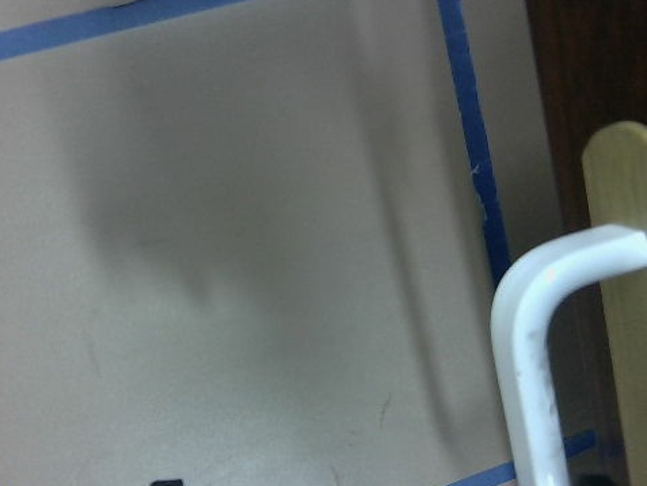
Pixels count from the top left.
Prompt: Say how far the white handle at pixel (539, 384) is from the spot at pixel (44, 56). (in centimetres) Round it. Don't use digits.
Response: twenty-one centimetres

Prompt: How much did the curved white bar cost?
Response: The photo can't show what the curved white bar cost, so I can't tell.

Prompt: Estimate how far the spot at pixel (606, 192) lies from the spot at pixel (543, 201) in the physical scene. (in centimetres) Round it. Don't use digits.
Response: twelve centimetres

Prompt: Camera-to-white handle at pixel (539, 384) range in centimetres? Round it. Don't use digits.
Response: seventeen centimetres

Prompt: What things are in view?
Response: A pale surface with blue tape, a curved white bar, a flat yellowish strip with a rounded end, and a dark brown surface are in view.

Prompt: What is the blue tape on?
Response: The blue tape is on the pale, flat surface.

